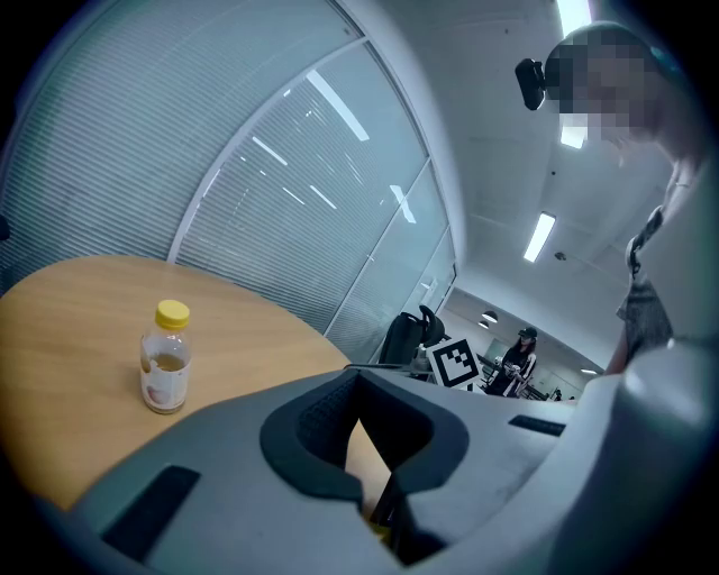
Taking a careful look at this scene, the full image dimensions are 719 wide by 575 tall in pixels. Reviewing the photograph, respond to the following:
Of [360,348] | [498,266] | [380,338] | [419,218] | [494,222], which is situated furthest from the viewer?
[498,266]

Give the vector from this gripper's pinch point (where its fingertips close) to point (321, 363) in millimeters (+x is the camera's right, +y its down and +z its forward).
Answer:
(-138, 212, 449)

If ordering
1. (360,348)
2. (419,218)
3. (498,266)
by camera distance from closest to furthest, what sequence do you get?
(419,218)
(360,348)
(498,266)

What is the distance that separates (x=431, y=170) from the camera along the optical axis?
1.394m

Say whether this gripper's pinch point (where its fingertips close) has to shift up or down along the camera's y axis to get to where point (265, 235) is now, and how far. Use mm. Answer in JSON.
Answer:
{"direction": "up", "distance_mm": 316}

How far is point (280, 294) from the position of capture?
958 mm

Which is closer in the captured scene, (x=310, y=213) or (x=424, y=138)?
(x=310, y=213)

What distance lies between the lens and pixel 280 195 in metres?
0.723

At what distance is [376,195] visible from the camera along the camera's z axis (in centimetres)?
111.8

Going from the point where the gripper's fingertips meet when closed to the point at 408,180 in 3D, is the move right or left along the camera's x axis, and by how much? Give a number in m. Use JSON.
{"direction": "right", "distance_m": 0.404}

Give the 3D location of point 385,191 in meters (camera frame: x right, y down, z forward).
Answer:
(0.199, -0.715, 1.151)

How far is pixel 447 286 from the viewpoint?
3431mm

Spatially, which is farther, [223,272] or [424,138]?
[424,138]

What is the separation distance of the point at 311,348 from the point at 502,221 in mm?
3822

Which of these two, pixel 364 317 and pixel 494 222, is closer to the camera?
pixel 364 317

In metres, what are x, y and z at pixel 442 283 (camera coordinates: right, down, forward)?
(1.567, -0.080, 3.017)

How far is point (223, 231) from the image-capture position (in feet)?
2.027

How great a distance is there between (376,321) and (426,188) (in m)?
1.488

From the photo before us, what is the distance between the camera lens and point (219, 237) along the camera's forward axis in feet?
2.025

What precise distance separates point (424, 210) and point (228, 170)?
1635 millimetres

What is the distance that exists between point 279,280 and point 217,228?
42.2cm

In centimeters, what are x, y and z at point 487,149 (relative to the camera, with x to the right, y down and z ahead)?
(180.2, -194.9, 165.1)

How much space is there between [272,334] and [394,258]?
129.7 cm

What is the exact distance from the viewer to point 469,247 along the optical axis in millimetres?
3274

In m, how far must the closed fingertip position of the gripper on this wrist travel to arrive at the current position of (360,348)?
1.884

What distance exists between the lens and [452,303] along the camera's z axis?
468.5cm

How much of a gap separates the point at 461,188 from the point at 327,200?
2.118 m
